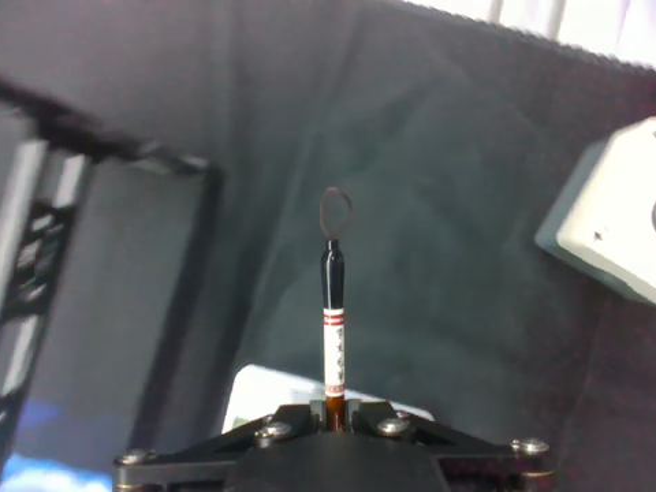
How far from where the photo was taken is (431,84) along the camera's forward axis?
397 mm

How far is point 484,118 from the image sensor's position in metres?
0.396

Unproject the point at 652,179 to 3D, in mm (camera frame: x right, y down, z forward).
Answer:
(166, -34, 313)

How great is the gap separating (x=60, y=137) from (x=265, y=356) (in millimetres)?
186

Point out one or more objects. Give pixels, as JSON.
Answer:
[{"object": "brush", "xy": [334, 335]}]

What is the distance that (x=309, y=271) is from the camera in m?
0.400

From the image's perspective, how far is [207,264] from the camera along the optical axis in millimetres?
401

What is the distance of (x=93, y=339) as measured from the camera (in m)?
0.404

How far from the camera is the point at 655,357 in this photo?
15.50 inches

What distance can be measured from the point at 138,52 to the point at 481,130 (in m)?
0.226

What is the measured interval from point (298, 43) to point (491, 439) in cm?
28.4

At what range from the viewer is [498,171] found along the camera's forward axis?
396 mm

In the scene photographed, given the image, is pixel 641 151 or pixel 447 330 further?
pixel 447 330

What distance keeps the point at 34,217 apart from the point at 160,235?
0.118 m

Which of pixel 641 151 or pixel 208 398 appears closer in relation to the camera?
pixel 641 151

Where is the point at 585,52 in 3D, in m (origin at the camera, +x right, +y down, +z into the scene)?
(0.166, -0.125, 0.394)

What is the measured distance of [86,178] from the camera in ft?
1.089

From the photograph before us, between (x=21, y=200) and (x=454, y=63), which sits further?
(x=454, y=63)
